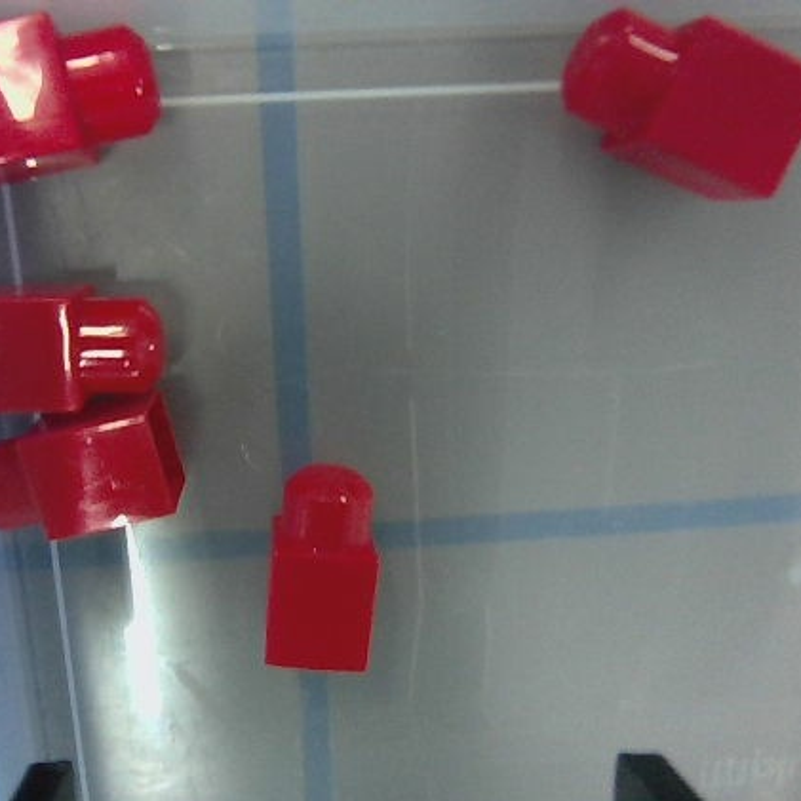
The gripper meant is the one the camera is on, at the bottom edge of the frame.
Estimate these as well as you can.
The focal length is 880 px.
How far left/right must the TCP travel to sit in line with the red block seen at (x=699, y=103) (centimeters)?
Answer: 9.1 cm to the right.
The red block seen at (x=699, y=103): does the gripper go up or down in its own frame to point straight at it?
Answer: Up.
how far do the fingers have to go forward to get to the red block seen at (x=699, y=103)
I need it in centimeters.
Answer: 6.5 cm.
